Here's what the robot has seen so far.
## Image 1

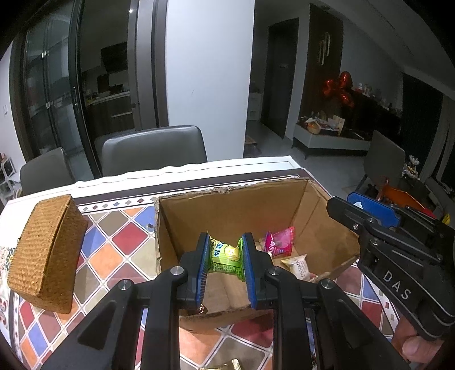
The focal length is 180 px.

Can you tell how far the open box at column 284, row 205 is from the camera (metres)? 0.28 m
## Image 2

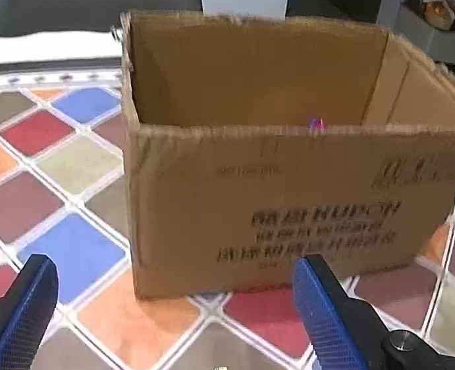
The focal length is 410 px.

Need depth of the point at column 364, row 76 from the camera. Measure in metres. 0.35 m
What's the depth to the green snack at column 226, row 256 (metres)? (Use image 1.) 0.11 m
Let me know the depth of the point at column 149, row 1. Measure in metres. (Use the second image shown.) 0.61 m
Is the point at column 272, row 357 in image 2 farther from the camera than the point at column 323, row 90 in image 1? no
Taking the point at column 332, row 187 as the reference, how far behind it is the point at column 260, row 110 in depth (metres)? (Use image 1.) 1.46 m
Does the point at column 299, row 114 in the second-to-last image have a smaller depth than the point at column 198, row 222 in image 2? no
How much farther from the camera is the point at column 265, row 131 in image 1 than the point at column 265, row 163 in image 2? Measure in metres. 2.71 m
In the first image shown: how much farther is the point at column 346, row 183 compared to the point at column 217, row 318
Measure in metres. 1.70 m
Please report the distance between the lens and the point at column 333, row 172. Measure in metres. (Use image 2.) 0.21 m
